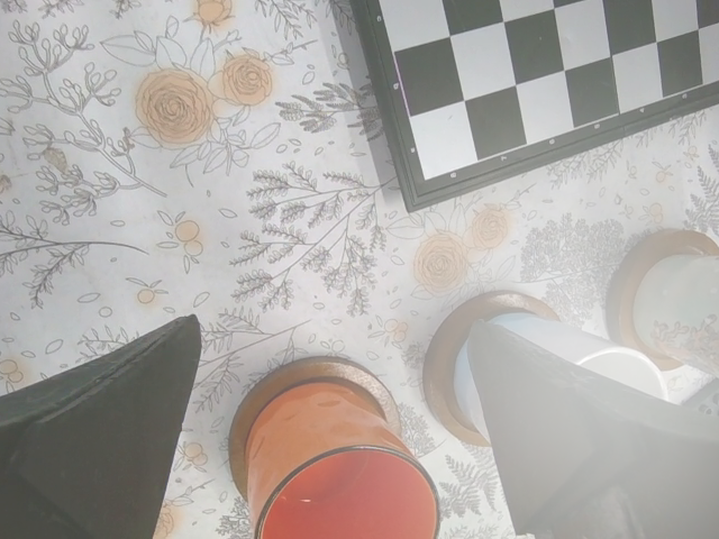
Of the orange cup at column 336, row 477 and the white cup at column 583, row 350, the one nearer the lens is the white cup.
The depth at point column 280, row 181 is 27 centimetres.
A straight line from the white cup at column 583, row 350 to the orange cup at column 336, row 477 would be 16 centimetres long.
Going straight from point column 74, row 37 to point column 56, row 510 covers 24 centimetres.
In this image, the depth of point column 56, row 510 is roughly 7 centimetres.
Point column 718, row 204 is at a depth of 38 centimetres.
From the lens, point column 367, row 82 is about 28 centimetres away.
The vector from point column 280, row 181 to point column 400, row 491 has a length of 18 centimetres.
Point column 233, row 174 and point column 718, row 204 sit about 37 centimetres from each other.
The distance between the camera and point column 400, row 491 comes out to 26 centimetres.
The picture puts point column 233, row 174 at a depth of 27 centimetres.
